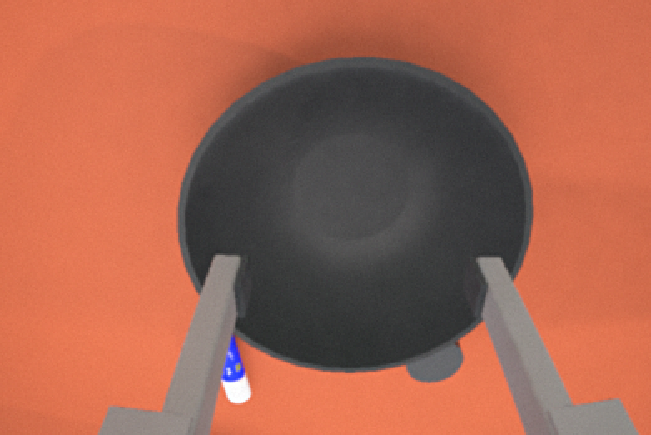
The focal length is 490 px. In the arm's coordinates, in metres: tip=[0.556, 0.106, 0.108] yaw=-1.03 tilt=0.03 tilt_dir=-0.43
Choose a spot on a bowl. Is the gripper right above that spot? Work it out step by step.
Bowl: at (355, 210)
Spot straight below the gripper: (347, 180)
Gap right in the image ≈ 0.004 m
Gap up in the image ≈ -0.015 m
Image right, in the arm's axes = (cos(yaw), sin(yaw)) = (cos(-1.03), sin(-1.03)) = (0.515, -0.857)
Image up, in the arm's axes = (-sin(yaw), cos(yaw)) = (0.857, 0.515)
Move = gap right × image right + gap up × image up = 0.004 × (0.515, -0.857) + (-0.015) × (0.857, 0.515) = (-0.011, -0.011) m
Goal = tip + move = (0.556, 0.106) + (-0.011, -0.011) = (0.545, 0.095) m
Length of the move = √((-0.011)² + (-0.011)²) = 0.016 m
Lined up (within 0.02 m)? 0.016 < 0.02, so yes
